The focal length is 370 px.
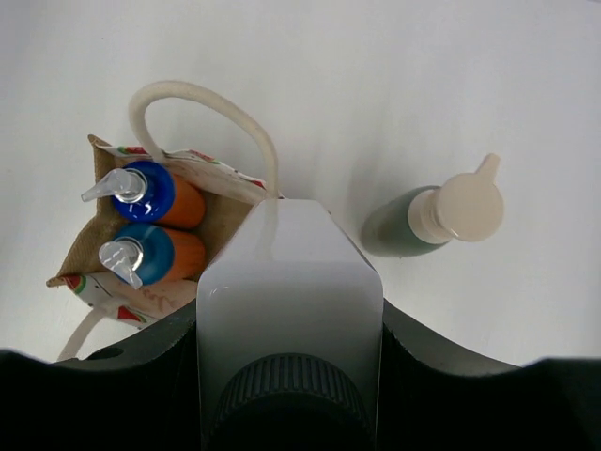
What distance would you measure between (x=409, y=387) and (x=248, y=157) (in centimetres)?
42.0

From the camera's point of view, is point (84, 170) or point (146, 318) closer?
point (146, 318)

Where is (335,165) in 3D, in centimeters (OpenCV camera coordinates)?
(4.4, -7.9, 46.3)

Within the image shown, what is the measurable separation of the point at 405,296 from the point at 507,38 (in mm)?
365

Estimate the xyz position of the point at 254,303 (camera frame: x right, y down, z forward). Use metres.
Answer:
(-0.011, 0.017, 0.087)

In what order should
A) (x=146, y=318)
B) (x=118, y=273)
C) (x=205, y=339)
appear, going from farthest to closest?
1. (x=146, y=318)
2. (x=118, y=273)
3. (x=205, y=339)

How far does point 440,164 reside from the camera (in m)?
0.465

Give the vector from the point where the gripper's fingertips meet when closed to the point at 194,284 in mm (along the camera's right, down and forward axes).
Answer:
(-116, 43, 266)

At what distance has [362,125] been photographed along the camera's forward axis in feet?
1.533

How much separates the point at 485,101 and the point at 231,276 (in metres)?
0.495

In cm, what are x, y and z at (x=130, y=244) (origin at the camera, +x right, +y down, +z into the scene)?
(-13.4, 1.3, 28.7)

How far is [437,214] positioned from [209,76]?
35.1cm

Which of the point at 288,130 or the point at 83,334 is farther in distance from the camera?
the point at 288,130

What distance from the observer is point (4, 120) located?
45.9 cm

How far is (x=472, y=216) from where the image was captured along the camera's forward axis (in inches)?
10.08

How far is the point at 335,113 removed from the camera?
46.8cm

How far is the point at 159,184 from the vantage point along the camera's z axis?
32.1cm

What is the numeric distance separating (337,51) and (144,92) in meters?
0.329

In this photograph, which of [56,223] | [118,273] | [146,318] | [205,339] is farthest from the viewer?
[56,223]

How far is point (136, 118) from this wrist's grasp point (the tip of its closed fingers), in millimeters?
169

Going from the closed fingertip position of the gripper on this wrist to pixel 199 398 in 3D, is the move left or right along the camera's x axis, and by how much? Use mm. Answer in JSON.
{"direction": "left", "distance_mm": 21}

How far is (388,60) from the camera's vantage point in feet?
1.555

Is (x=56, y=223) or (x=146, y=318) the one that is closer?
(x=146, y=318)

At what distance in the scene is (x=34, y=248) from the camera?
1.470 feet

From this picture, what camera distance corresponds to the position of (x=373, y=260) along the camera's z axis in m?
0.455

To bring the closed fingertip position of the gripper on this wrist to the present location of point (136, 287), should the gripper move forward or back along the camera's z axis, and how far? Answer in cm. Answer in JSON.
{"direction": "forward", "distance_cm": 12.2}

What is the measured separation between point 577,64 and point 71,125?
65.9 centimetres
